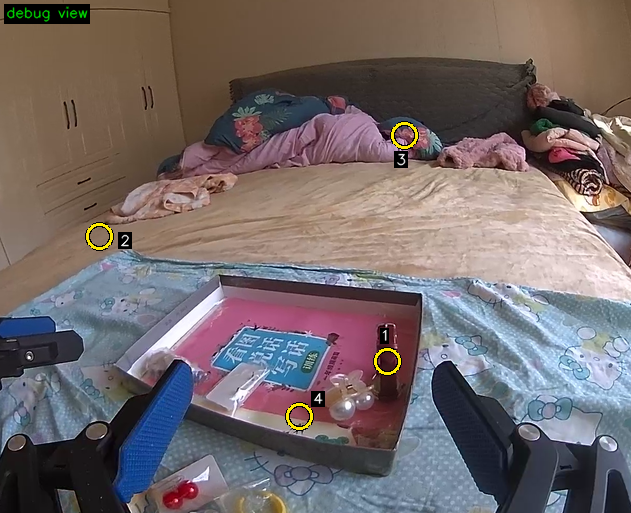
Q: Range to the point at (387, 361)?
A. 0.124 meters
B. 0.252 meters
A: B
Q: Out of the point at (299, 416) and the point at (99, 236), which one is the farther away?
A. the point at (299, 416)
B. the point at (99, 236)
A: B
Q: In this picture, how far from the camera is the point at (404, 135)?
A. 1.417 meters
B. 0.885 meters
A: A
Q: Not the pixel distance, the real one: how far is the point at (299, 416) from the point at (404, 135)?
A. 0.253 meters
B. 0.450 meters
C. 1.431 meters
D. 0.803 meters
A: C
